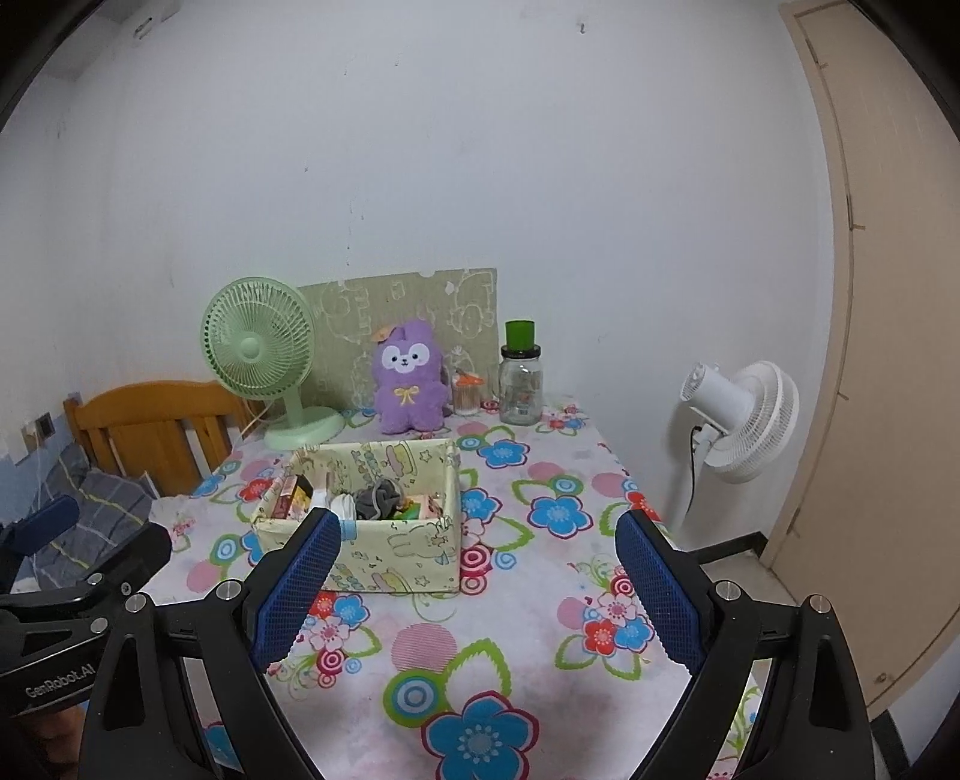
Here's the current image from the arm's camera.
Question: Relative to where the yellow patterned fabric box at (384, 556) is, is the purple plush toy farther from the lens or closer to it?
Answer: Farther.

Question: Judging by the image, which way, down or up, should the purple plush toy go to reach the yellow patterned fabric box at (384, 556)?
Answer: Down.

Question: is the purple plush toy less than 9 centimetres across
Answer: No.

